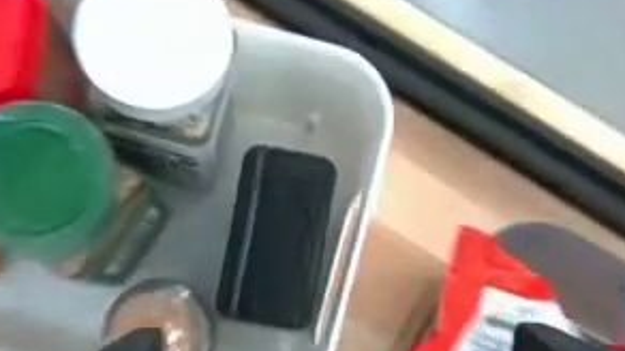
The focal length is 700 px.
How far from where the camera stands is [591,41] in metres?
1.25

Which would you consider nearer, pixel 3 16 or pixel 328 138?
pixel 3 16

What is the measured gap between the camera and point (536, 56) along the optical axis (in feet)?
4.04

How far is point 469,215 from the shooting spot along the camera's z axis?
12.46 inches

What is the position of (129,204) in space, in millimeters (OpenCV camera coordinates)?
(-58, 9, 219)

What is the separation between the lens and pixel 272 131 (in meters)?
0.31

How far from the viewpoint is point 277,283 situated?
0.22 metres

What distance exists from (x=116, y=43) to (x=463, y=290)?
129mm

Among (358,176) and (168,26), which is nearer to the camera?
(168,26)

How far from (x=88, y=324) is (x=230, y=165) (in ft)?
0.30

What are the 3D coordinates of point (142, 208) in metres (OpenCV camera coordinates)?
(-0.058, 0.011, 0.237)

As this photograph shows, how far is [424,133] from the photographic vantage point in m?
0.32

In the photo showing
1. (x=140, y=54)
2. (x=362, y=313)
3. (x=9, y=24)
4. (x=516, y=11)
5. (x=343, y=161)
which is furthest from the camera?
(x=516, y=11)

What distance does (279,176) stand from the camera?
228 mm

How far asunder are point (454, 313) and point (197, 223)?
0.420 feet

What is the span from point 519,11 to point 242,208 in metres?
1.14

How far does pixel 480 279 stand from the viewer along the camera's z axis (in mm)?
222
